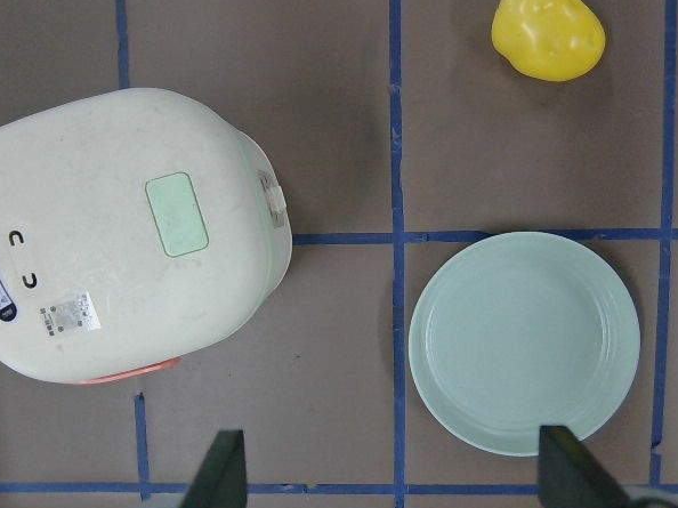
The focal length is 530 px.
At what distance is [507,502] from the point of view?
19.90 inches

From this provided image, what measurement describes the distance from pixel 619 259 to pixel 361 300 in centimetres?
23.9

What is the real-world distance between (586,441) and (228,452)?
0.46 meters

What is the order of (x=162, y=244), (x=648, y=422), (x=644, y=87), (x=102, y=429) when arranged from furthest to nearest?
(x=102, y=429), (x=648, y=422), (x=644, y=87), (x=162, y=244)

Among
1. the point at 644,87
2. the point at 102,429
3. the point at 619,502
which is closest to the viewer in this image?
the point at 619,502

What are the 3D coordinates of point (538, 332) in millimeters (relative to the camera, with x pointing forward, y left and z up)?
(481, -183, -72)

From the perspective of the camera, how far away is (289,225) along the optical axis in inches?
17.82

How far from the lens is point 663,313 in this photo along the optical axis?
478 millimetres

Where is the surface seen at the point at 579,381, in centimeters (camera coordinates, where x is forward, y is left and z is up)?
(48.3, -22.2, -11.8)

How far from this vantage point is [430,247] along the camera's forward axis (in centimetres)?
48.4

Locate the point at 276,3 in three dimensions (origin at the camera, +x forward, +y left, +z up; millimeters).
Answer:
(469, 55, 223)

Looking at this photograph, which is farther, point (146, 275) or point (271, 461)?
point (271, 461)

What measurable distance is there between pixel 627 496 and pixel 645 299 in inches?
16.80

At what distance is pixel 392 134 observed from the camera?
0.47 meters

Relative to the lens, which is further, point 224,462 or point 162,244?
point 162,244

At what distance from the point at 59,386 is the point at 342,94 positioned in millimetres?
389

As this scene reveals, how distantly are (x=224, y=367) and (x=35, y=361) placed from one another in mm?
206

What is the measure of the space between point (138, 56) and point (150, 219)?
0.25 meters

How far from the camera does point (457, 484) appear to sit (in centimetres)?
50.7

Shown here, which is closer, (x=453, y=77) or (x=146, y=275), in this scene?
(x=146, y=275)

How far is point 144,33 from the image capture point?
479mm

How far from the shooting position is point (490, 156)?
47.2 cm

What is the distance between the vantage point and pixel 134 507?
0.53 meters
